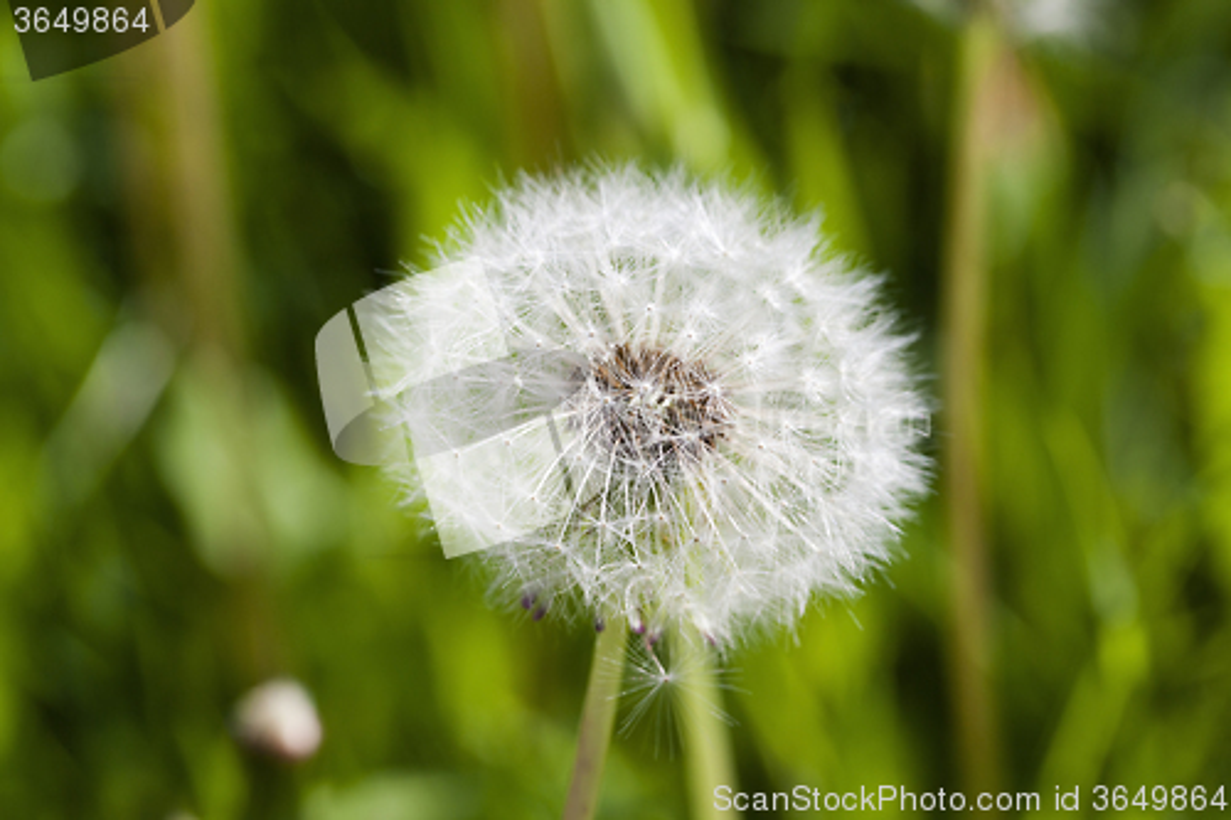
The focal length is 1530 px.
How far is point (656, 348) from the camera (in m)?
0.13
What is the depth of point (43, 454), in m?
0.20
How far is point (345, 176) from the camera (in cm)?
22.6
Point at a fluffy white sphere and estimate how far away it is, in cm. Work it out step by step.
Location: (665, 405)
Opposite edges: (409, 277), (902, 513)
Span in the image = √((902 - 409)² + (513 - 277)²) = 547 px
Real span ≈ 4.7 cm
Distance = focal length · real span / span in the image = 1530 · 4.7 / 547 = 13.1 cm
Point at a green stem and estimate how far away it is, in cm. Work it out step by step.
Location: (966, 402)
Opposite edges: (973, 786), (981, 11)
Span in the image = √((981 - 973)² + (786 - 11)²) = 775 px
Real span ≈ 9.3 cm
Distance = focal length · real span / span in the image = 1530 · 9.3 / 775 = 18.4 cm
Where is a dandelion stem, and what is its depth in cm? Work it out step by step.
Location: (705, 742)
Opposite edges: (702, 653), (707, 818)
Span in the image = √((707 - 702)² + (818 - 653)²) = 165 px
Real span ≈ 1.5 cm
Distance = focal length · real span / span in the image = 1530 · 1.5 / 165 = 13.9 cm
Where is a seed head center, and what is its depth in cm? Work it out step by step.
Location: (651, 407)
Opposite edges: (579, 390), (725, 427)
Span in the image = √((725 - 579)² + (427 - 390)²) = 151 px
Real span ≈ 1.3 cm
Distance = focal length · real span / span in the image = 1530 · 1.3 / 151 = 13.2 cm
